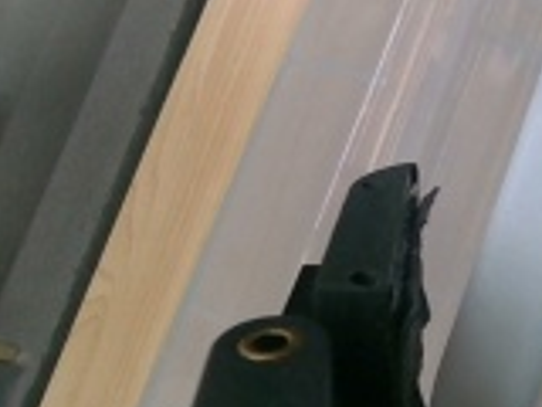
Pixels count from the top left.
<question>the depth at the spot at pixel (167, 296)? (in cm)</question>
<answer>Estimated at 45.3 centimeters.</answer>
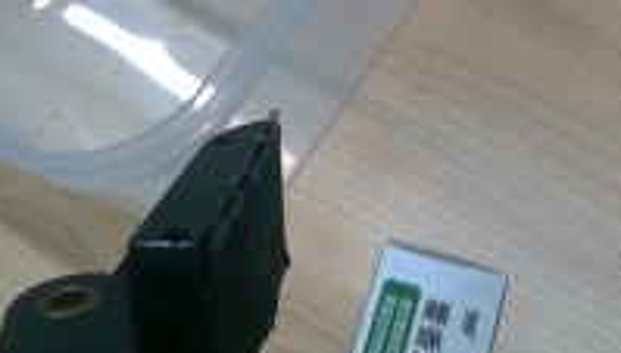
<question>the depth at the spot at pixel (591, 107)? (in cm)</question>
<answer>Estimated at 24.7 centimeters.</answer>
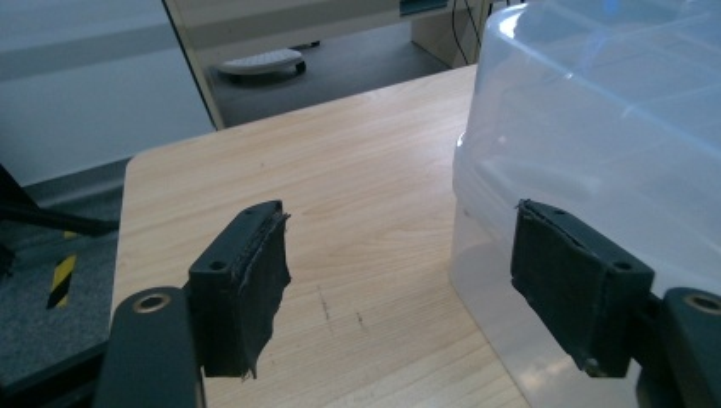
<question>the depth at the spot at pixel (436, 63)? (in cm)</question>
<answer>Estimated at 188.5 centimeters.</answer>
